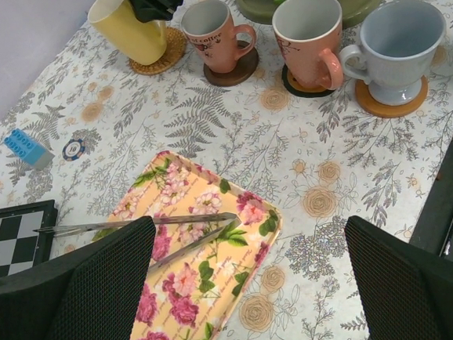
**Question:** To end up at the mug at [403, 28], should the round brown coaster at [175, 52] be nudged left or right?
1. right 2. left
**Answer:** 1

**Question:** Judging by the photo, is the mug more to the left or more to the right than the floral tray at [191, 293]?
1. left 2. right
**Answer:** 2

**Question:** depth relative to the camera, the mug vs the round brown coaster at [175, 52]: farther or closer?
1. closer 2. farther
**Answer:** 1

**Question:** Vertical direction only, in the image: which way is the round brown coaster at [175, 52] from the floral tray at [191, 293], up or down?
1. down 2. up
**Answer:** 2

